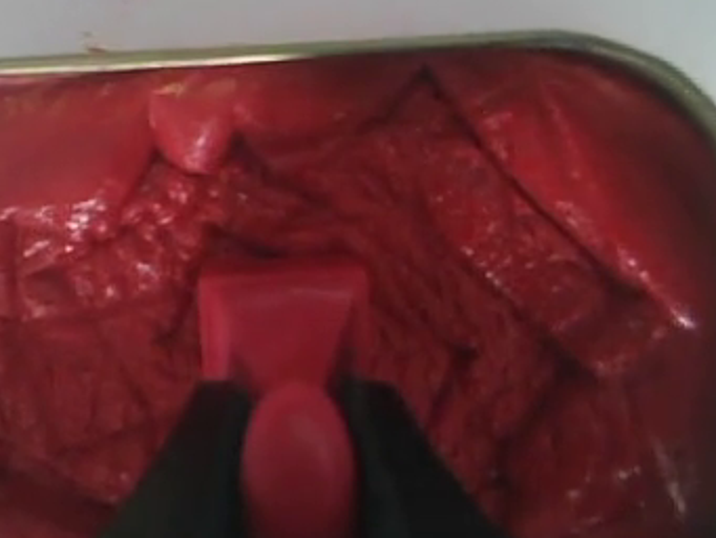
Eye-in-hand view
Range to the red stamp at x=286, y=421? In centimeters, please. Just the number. 9.7
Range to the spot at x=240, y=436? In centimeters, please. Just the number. 10.2
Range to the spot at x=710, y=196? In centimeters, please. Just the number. 15.6
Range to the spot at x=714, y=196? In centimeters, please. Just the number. 15.6
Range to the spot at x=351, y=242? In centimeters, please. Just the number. 14.9
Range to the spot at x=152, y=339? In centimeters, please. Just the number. 15.0
